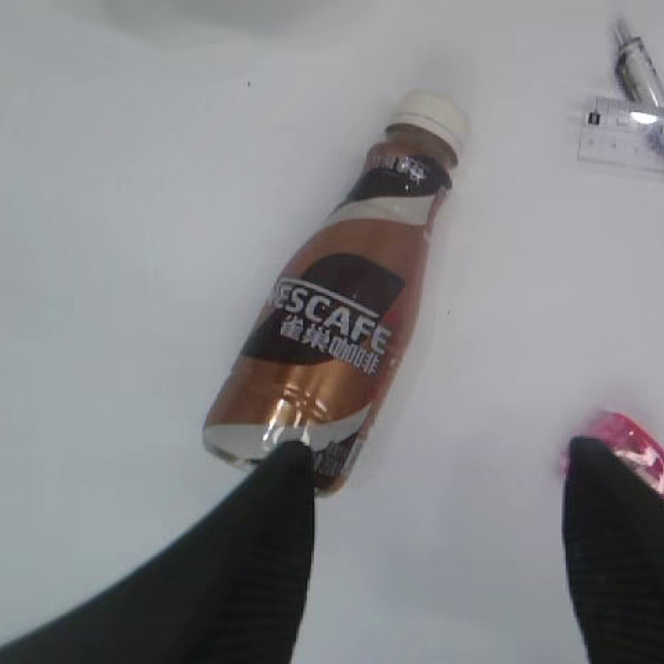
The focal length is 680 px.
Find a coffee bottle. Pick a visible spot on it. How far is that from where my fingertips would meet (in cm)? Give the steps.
Where the fingertips would meet: at (442, 488), depth ≈ 12.0 cm
Coffee bottle: at (311, 374), depth ≈ 23.6 cm
Ahead = object depth − fingertip depth = 23.6 − 12.0 = 11.6 cm
Right of the fingertips ≈ -4.3 cm
Down from the fingertips ≈ -0.9 cm
Distance = √(ahead² + right² + down²) = √(11.6² + (-4.3)² + (-0.9)²) = 12.4 cm
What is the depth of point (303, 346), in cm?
23.7
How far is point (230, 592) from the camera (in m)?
0.08
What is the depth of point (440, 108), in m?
0.27
